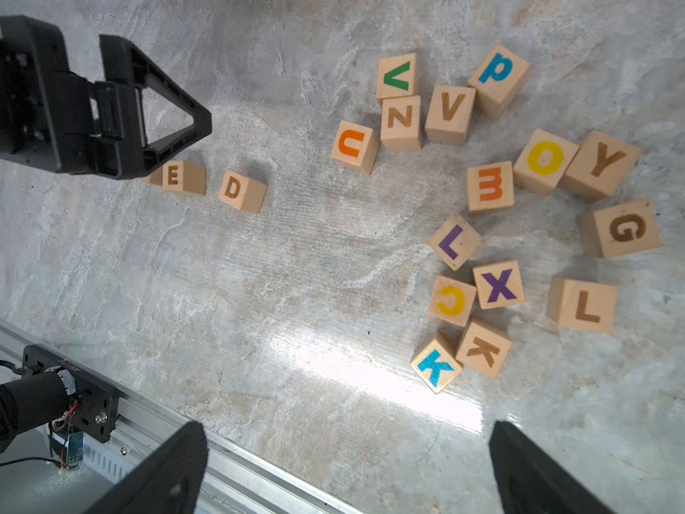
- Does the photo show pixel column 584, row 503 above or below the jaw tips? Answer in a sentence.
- In the photo, pixel column 584, row 503 is below the jaw tips.
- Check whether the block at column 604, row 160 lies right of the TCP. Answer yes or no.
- yes
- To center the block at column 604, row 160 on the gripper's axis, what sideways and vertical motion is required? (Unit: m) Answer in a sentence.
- Shift 0.160 m to the right and 0.059 m up.
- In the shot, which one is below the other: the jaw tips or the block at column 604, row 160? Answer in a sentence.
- In the shot, the jaw tips are below the block at column 604, row 160.
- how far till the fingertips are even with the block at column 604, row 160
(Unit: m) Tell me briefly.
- About 0.138 m, forward only.
